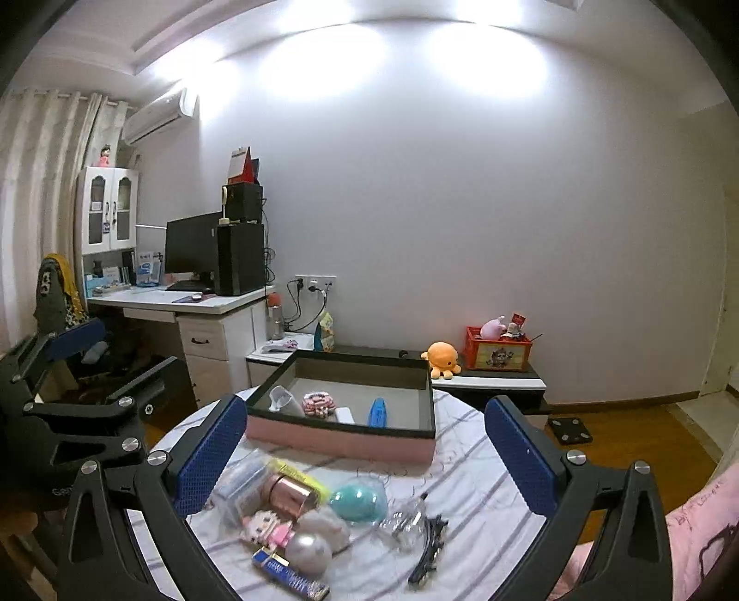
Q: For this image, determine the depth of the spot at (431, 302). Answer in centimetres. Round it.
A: 150 cm
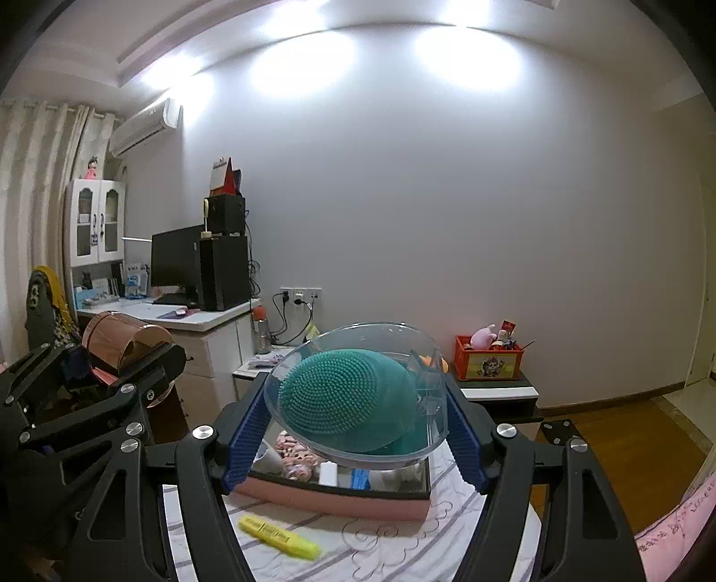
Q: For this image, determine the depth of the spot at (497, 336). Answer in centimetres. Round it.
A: 132 cm
